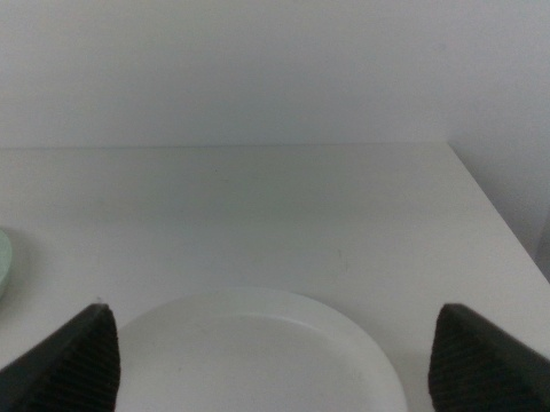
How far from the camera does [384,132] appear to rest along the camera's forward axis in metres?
0.635

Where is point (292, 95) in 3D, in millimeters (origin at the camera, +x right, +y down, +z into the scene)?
(21, -129, 609)

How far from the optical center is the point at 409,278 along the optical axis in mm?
407

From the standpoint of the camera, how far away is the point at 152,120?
2.026 feet

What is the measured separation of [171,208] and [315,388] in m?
0.256

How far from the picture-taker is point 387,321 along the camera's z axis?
1.191 feet

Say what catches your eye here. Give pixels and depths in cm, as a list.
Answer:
- white bowl (248,355): 32.5 cm

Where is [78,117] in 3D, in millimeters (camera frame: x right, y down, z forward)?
(-237, -107, 613)

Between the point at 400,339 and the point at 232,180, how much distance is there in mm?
274

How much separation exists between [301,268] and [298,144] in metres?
0.255

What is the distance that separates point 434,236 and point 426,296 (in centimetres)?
9.0

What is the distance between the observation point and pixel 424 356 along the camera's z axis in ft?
1.097

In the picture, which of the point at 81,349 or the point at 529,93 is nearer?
the point at 81,349

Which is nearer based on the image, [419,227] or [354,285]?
[354,285]

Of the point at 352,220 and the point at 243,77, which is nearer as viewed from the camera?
the point at 352,220

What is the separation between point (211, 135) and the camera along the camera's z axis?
63.0 cm

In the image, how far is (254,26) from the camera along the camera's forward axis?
570 mm

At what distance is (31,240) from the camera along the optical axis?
0.447 m
